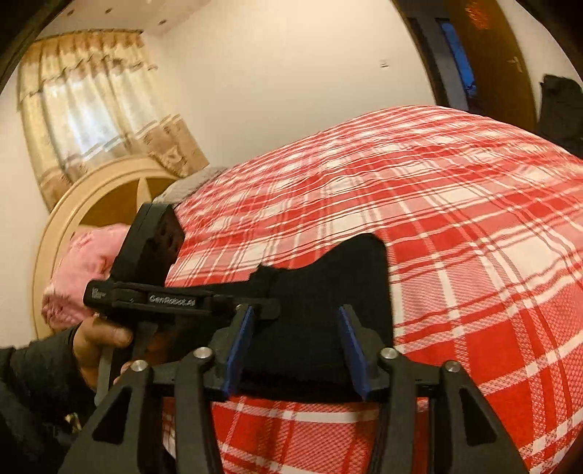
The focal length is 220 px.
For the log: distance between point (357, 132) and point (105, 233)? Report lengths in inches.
47.1 inches
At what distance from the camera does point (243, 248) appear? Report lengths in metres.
0.408 metres
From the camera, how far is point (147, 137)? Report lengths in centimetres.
133.5 centimetres
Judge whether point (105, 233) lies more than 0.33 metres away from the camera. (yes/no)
yes
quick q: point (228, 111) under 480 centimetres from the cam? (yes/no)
yes
